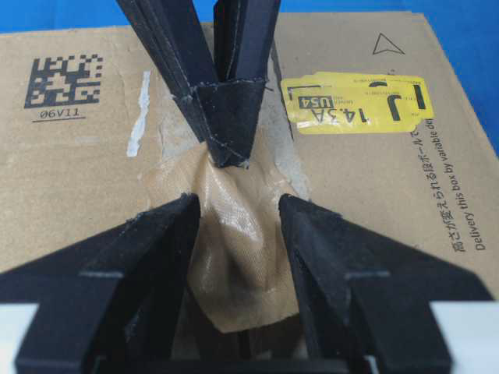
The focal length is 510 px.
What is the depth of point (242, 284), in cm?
16.8
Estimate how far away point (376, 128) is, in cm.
19.9
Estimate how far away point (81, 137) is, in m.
0.199
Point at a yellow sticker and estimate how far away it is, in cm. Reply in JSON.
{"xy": [355, 102], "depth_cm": 20.4}
